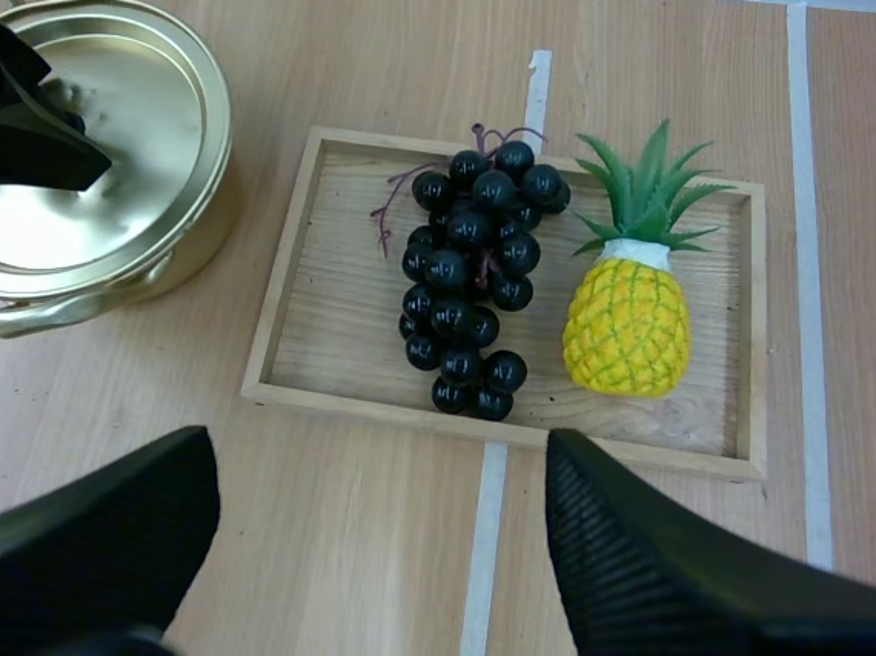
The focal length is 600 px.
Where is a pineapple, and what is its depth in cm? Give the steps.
Location: (626, 334)
Endpoints: (634, 394), (657, 130)
Size in the image = sqrt((657 - 634)^2 + (394 - 130)^2) = 265 px
True size ≈ 12.4 cm
Distance = focal length * true size / size in the image = 600 * 12.4 / 265 = 28.1 cm
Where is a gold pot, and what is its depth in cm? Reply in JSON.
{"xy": [69, 257], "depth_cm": 28.1}
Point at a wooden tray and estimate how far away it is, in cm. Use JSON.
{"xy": [326, 355], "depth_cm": 32.5}
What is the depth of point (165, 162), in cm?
29.3
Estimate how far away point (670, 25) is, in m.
0.39
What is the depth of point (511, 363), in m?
0.29
